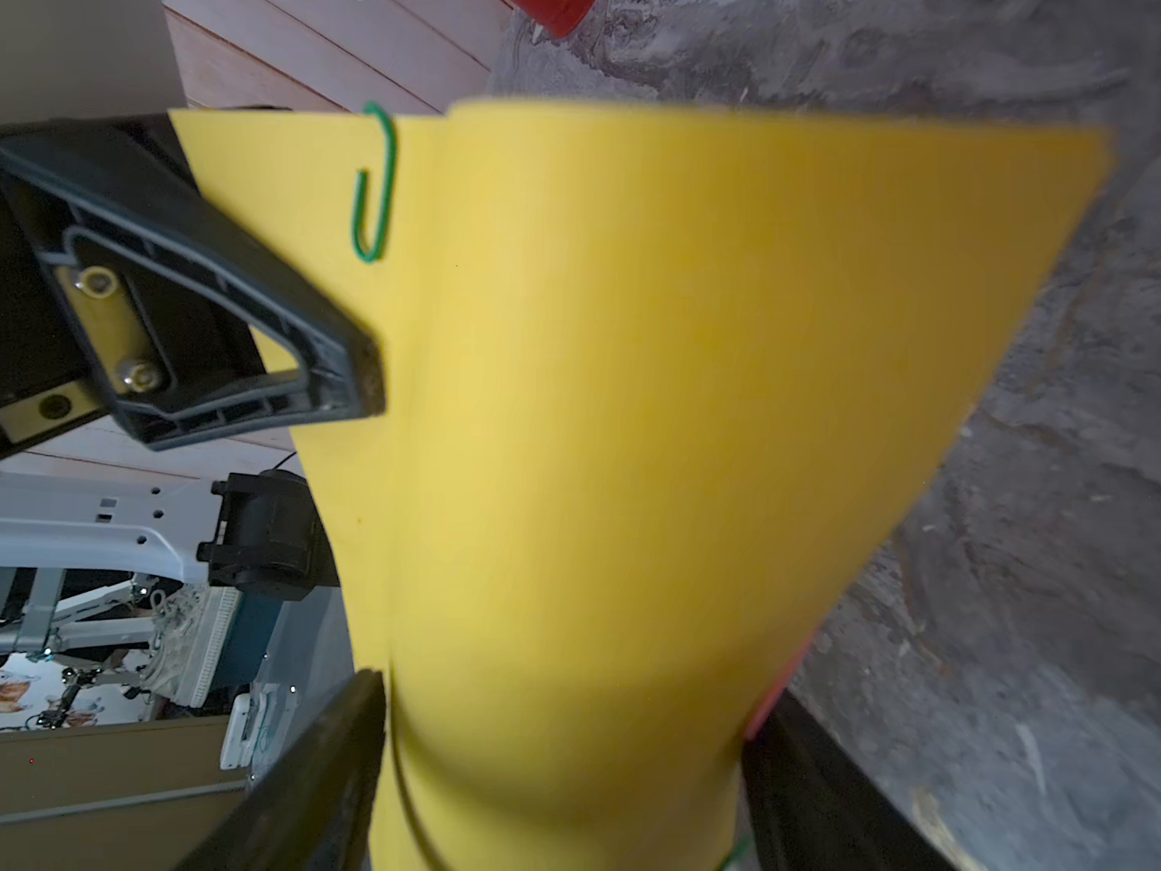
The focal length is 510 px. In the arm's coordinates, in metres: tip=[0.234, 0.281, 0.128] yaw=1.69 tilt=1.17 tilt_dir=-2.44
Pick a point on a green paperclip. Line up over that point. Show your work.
Green paperclip: at (376, 183)
Where the gripper would land: (567, 698)
Error right in the image ≈ 0.025 m, after correcting for the viewing angle (in raw pixels, the point is left of the landing spot)
Error up in the image ≈ 0.065 m
Image right, in the arm's axes = (cos(yaw), sin(yaw)) = (cos(1.69), sin(1.69)) = (-0.119, 0.993)
Image up, in the arm's axes = (-sin(yaw), cos(yaw)) = (-0.993, -0.119)
Move = error right * image right + error up * image up = 0.025 * (-0.119, 0.993) + 0.065 * (-0.993, -0.119) = (-0.068, 0.017) m
Goal = tip + move = (0.234, 0.281) + (-0.068, 0.017) = (0.166, 0.298) m
Length of the move = sqrt((-0.068)^2 + 0.017^2) = 0.070 m
Lined up already (within 0.02 m)? 0.070 >= 0.02, so no
